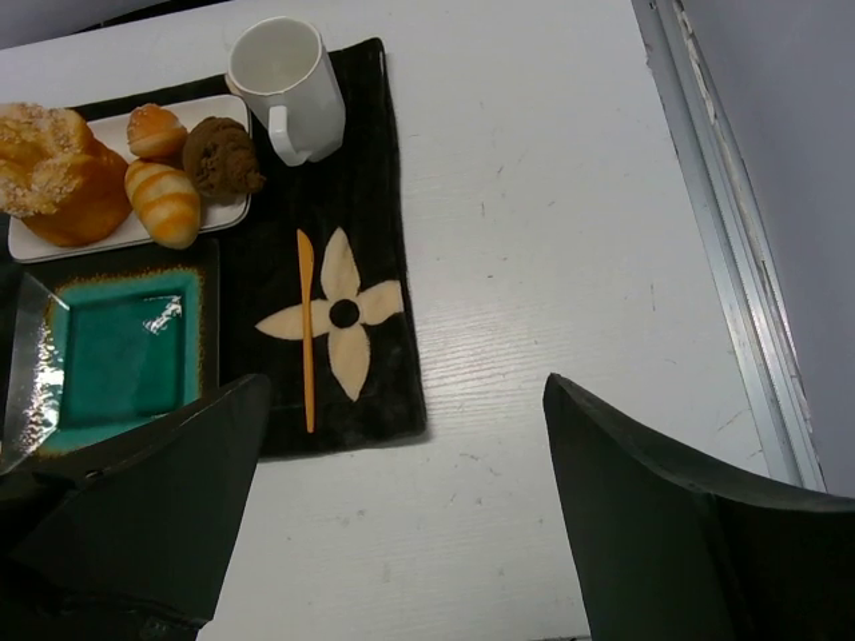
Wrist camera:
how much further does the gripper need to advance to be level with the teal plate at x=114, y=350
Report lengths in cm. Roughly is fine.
21 cm

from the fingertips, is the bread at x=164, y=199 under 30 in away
yes

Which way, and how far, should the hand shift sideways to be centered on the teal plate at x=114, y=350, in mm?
293 mm to the left

